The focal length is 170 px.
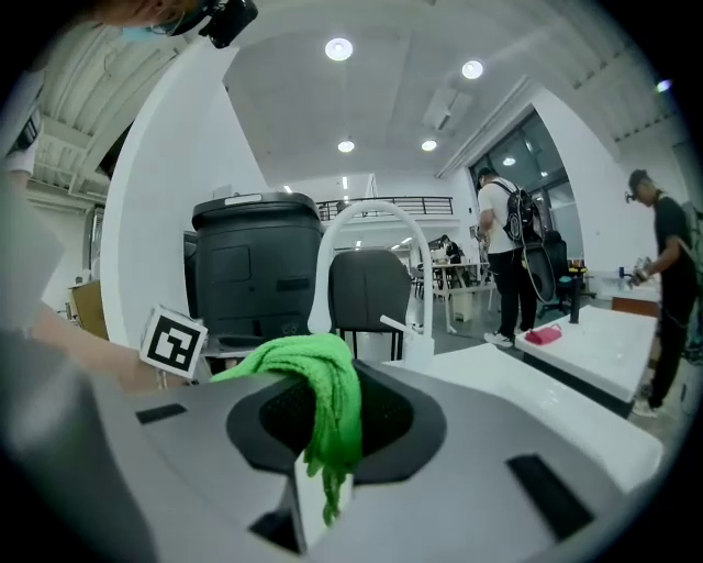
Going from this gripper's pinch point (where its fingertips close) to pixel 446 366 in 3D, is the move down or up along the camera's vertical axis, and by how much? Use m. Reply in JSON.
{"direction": "down", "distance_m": 0.133}

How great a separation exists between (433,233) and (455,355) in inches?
256.68

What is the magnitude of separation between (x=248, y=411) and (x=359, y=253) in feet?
2.357

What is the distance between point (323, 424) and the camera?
0.254ft

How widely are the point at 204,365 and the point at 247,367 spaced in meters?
0.135

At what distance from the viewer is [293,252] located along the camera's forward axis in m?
0.566

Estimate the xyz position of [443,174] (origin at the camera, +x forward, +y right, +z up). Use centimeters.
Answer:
(501.9, 374.6, 398.3)

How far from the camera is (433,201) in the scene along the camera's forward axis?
536.1cm

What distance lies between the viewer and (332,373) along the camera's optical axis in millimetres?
88

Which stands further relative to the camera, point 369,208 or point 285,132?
point 285,132

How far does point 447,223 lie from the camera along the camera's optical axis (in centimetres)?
540.9

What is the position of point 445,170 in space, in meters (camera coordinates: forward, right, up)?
(4.831, 3.733, 4.005)

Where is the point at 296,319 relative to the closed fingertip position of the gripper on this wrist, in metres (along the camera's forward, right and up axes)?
(0.460, -0.158, -0.083)

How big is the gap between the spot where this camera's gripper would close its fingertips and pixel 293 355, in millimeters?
30

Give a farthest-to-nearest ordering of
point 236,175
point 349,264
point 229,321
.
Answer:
point 236,175 → point 349,264 → point 229,321

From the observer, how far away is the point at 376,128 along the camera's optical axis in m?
3.677

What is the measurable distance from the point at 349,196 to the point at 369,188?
0.781 metres

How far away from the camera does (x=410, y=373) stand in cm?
8.3

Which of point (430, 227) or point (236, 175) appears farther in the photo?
point (430, 227)

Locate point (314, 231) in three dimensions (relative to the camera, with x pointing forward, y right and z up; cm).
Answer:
(61.6, -10.8, 18.9)

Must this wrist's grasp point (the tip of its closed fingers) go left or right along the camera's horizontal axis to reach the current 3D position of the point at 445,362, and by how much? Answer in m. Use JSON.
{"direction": "right", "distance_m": 0.238}

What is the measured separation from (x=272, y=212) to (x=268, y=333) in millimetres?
427

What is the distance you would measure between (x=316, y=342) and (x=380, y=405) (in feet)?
0.165

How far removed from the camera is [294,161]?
4626 mm

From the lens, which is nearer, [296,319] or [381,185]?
[296,319]

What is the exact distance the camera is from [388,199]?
17.940 feet

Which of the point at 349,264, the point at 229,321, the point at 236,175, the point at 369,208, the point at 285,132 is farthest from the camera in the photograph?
the point at 285,132
